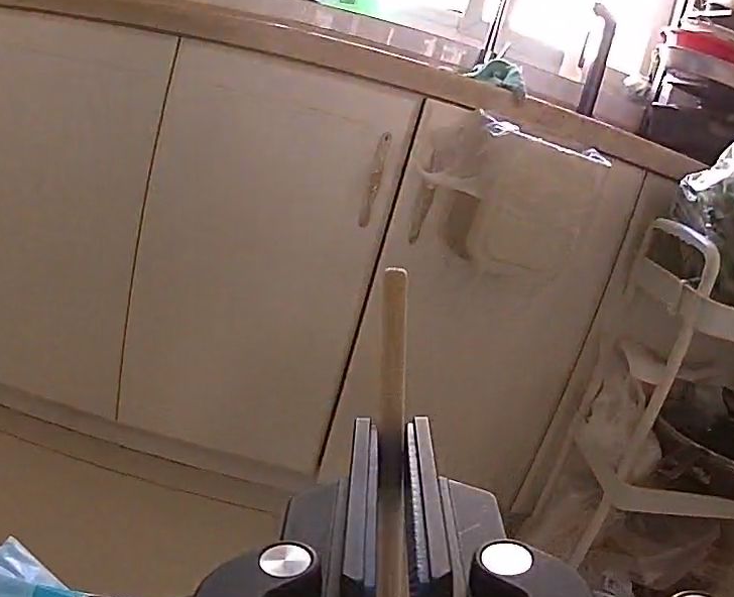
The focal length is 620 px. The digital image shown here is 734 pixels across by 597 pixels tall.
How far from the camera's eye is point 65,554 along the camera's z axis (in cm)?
79.6

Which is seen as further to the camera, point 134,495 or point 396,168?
point 134,495

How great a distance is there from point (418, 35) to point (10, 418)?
119.1 cm

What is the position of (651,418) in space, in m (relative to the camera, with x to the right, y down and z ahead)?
(0.374, 0.160, 0.747)

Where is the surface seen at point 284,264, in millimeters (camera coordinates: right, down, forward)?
(-123, -50, 922)

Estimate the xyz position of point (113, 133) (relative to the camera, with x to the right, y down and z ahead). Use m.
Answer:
(-0.382, -0.245, 0.853)

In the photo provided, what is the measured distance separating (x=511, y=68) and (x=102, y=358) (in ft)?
2.663

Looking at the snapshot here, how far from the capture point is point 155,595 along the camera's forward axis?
31.15 inches

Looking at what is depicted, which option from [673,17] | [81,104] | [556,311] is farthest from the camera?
[673,17]

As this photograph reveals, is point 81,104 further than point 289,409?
No

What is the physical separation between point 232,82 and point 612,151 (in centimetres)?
57.1

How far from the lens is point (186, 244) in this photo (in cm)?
91.3

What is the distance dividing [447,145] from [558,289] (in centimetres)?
29.3

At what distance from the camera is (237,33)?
81.2 centimetres

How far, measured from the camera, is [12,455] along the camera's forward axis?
3.091 feet

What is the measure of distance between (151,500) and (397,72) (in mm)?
789

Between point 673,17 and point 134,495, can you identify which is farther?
point 673,17

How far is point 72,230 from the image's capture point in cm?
90.3

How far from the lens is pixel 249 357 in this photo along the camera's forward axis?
0.975 m

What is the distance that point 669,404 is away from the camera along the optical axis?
2.886 ft

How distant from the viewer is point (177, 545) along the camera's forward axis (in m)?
0.900

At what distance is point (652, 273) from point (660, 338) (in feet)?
0.305

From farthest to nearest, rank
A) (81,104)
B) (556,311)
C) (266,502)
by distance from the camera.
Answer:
1. (266,502)
2. (556,311)
3. (81,104)
